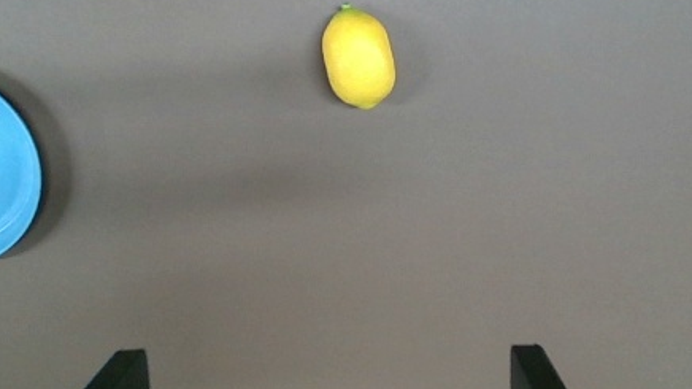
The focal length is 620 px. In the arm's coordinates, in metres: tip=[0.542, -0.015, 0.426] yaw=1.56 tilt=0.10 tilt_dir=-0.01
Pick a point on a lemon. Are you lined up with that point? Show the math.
Lemon: at (359, 57)
Spot straight below the gripper: (354, 104)
Gap right in the picture ≈ 0.005 m
Gap up in the picture ≈ 0.042 m
Picture right, in the arm's axes = (cos(yaw), sin(yaw)) = (cos(1.56), sin(1.56)) = (0.011, 1.000)
Picture up, in the arm's axes = (-sin(yaw), cos(yaw)) = (-1.000, 0.011)
Move = gap right * picture right + gap up * picture up = 0.005 * (0.011, 1.000) + 0.042 * (-1.000, 0.011) = (-0.042, 0.005) m
Goal = tip + move = (0.542, -0.015) + (-0.042, 0.005) = (0.500, -0.010) m
Distance to move = sqrt((-0.042)^2 + 0.005^2) = 0.042 m
Lined up (within 0.02 m)? 0.042 >= 0.02, so no
